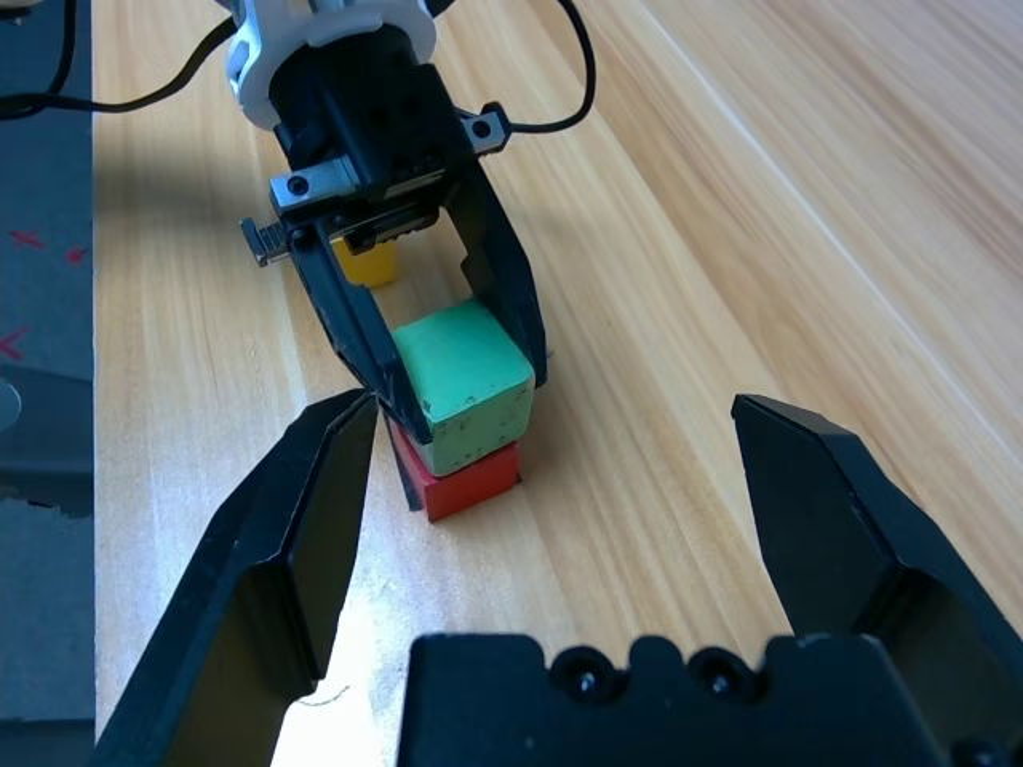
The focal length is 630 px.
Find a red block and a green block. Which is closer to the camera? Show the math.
Red block: at (488, 478), depth ≈ 25.4 cm
Green block: at (470, 374), depth ≈ 21.3 cm
Comparison: 21.3 < 25.4
Answer: green block
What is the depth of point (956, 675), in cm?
7.3
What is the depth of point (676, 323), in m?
0.322
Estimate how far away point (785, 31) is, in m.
0.463
